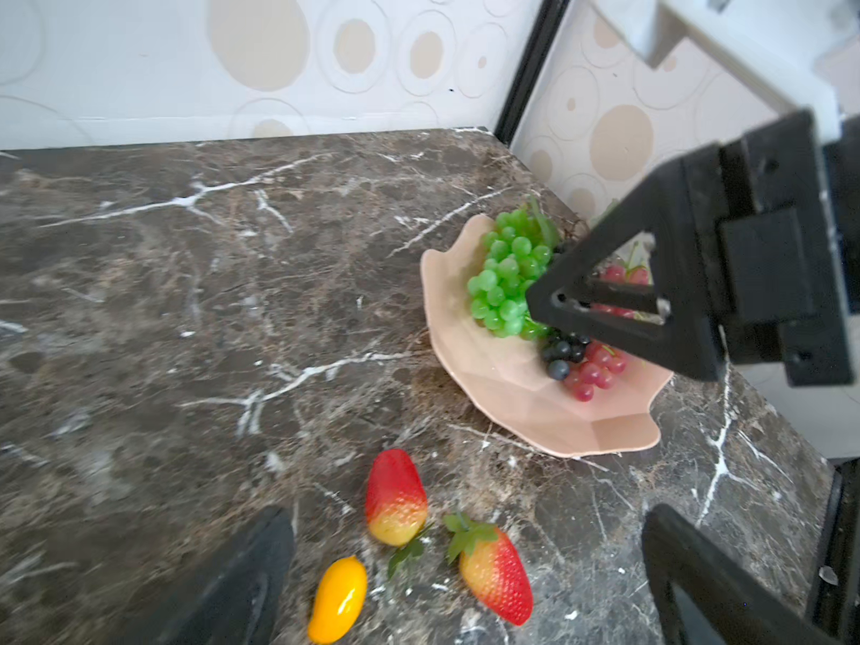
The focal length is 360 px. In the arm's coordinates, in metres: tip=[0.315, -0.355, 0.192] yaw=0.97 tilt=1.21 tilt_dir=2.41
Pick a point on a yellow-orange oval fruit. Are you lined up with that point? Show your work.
Yellow-orange oval fruit: at (342, 585)
Spot straight below the gripper: (368, 607)
Gap right in the image: about -0.019 m
Gap up in the image: about 0.008 m
Image right, in the arm's axes = (cos(yaw), sin(yaw)) = (cos(0.97), sin(0.97)) = (0.565, 0.825)
Image up, in the arm's axes = (-sin(yaw), cos(yaw)) = (-0.825, 0.565)
Move = gap right * image right + gap up * image up = -0.019 * (0.565, 0.825) + 0.008 * (-0.825, 0.565) = (-0.017, -0.011) m
Target = tip + move = (0.315, -0.355) + (-0.017, -0.011) = (0.298, -0.366) m
Length of the move = sqrt((-0.017)^2 + (-0.011)^2) = 0.02025 m
Lined up (within 0.02 m)? 0.02025 >= 0.02, so no
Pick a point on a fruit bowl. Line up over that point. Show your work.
Fruit bowl: at (496, 368)
Spot straight below the gripper: (368, 607)
Gap right in the image: about 0.092 m
Gap up in the image: about 0.177 m
Image right, in the arm's axes = (cos(yaw), sin(yaw)) = (cos(0.97), sin(0.97)) = (0.565, 0.825)
Image up, in the arm's axes = (-sin(yaw), cos(yaw)) = (-0.825, 0.565)
Move = gap right * image right + gap up * image up = 0.092 * (0.565, 0.825) + 0.177 * (-0.825, 0.565) = (-0.094, 0.176) m
Target = tip + move = (0.315, -0.355) + (-0.094, 0.176) = (0.221, -0.179) m
Length of the move = sqrt((-0.094)^2 + 0.176^2) = 0.200 m
Lined up already (within 0.02 m)? 0.200 >= 0.02, so no
